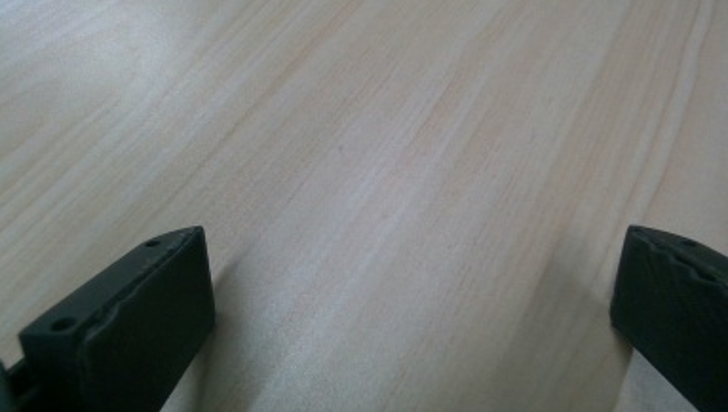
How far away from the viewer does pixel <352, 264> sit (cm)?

10.6 cm.

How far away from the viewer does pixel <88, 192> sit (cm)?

11.7 cm.

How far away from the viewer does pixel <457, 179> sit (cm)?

11.7 cm.

